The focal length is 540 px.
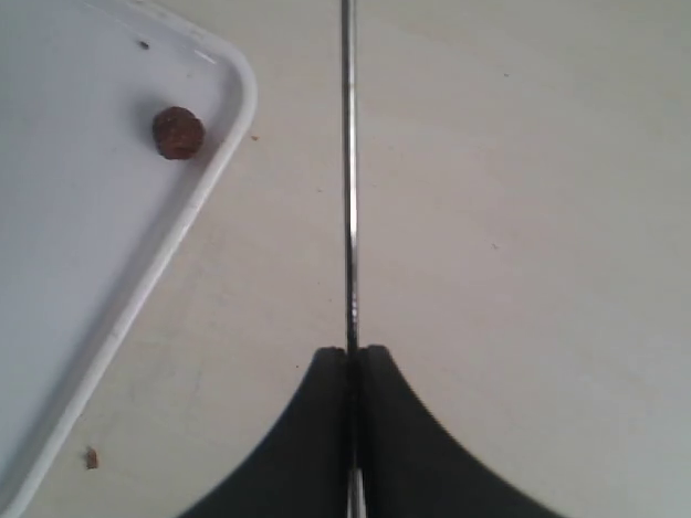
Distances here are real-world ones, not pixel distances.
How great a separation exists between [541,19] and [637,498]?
0.750 ft

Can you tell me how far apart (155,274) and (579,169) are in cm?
20.6

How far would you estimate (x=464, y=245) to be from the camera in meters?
0.260

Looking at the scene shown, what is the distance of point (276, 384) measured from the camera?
259mm

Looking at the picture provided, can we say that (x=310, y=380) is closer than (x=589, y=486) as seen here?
Yes

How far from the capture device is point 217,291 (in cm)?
26.2

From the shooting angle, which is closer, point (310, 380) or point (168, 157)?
point (310, 380)

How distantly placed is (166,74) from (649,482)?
0.972 feet

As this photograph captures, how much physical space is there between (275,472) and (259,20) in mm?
246

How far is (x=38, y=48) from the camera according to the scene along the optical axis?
268 millimetres

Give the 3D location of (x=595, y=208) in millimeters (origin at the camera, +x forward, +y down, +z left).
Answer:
(260, -24, -118)

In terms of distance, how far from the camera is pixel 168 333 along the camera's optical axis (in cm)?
26.2

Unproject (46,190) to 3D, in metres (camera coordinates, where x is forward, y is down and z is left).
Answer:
(0.264, -0.033, 0.144)

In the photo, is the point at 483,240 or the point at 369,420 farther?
the point at 483,240

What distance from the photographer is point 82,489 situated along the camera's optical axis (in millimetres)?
260

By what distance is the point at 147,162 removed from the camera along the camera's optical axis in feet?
0.867

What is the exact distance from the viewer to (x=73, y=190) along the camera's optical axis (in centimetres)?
26.4

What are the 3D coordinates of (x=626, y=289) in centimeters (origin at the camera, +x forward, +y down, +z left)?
(25.7, 1.4, -13.1)

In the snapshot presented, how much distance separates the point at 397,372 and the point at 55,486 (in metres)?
0.229

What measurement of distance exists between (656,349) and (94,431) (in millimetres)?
263

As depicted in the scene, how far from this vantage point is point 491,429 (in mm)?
256
